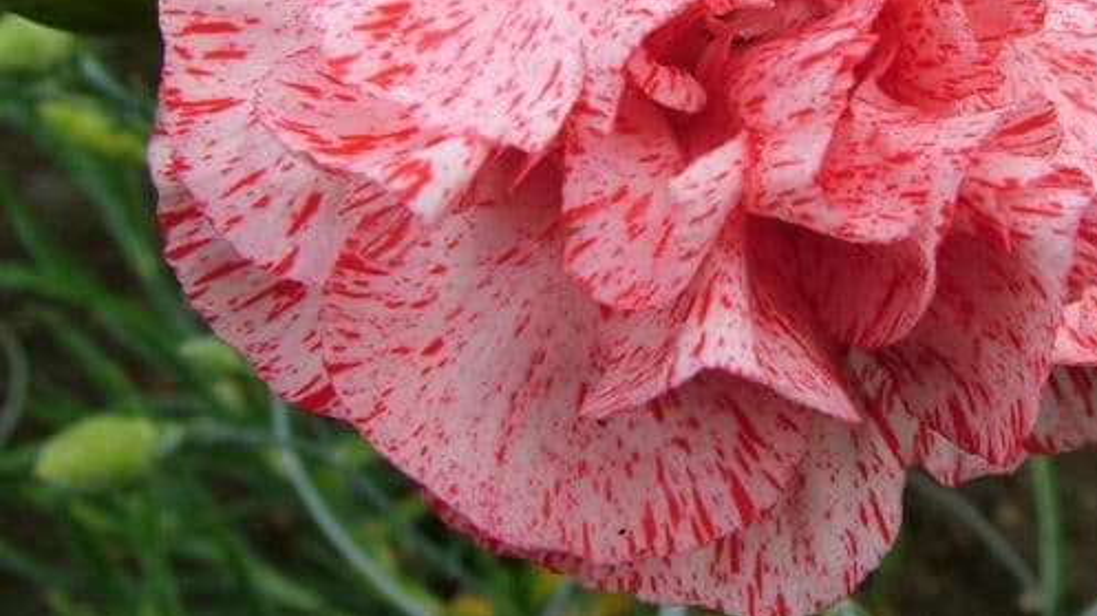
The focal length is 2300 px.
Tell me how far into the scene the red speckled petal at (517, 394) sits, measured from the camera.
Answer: 166 mm
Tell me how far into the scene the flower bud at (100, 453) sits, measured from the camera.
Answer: 255 mm
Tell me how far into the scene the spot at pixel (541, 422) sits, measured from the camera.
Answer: 166 mm
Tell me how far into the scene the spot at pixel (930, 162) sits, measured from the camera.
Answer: 161 mm
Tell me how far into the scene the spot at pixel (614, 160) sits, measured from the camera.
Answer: 162 mm
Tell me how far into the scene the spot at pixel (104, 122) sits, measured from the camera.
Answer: 260 mm
